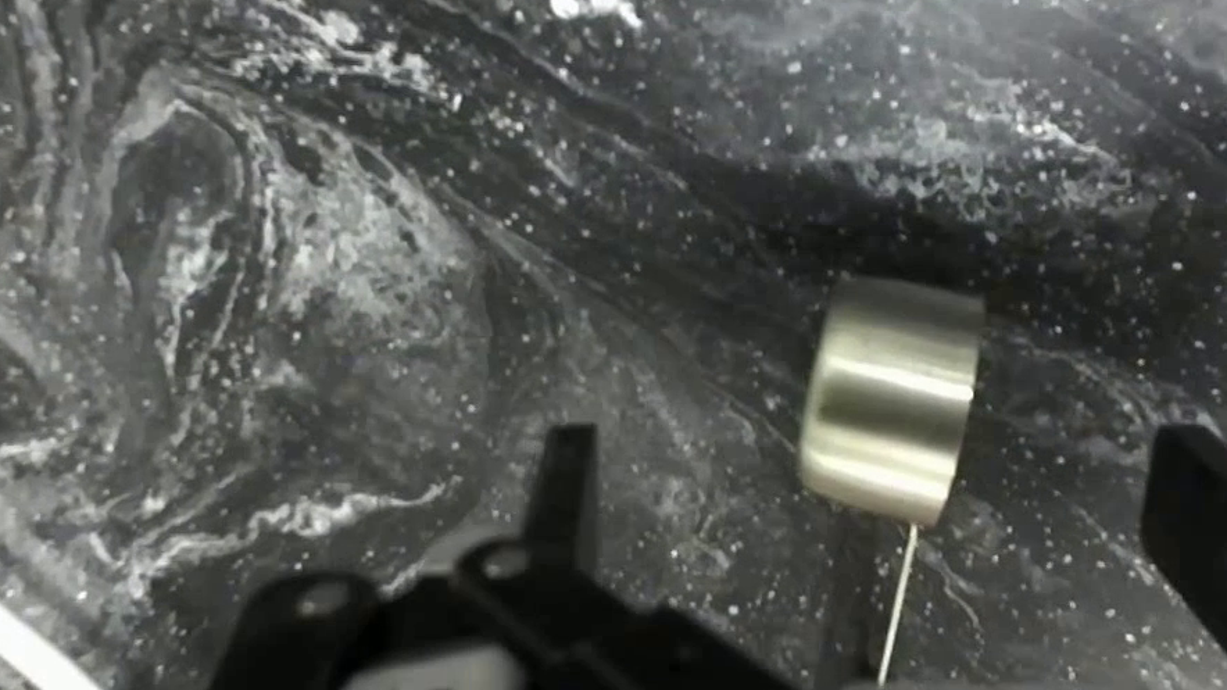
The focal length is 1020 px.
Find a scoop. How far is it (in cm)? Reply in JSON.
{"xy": [890, 403], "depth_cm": 16.4}
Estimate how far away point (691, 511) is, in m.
0.220
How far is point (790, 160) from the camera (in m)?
0.194
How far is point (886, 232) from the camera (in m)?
0.195
